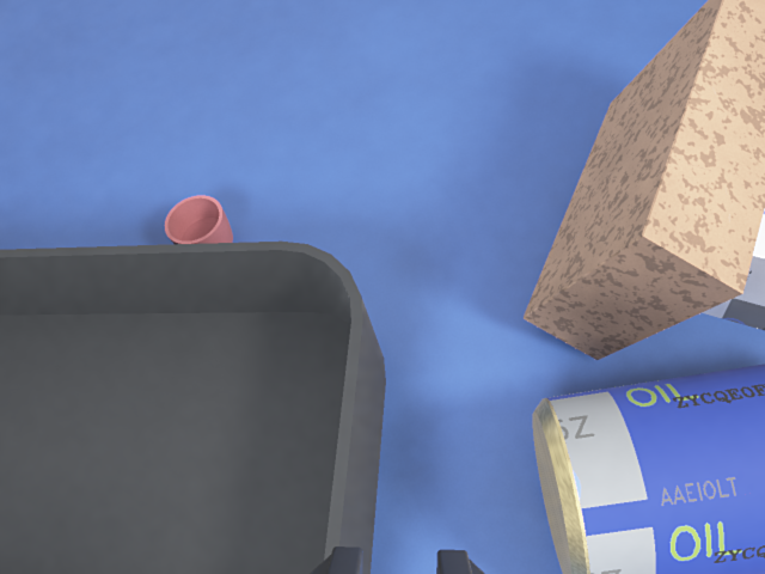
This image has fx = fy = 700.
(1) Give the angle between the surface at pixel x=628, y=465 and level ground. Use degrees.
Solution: ~4°.
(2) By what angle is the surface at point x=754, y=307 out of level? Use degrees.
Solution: ~90°.
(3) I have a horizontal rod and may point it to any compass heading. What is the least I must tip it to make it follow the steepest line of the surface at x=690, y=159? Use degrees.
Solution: ~26°.
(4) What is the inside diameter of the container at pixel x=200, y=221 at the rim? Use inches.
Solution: ~1 in.
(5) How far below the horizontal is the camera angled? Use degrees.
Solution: ~57°.
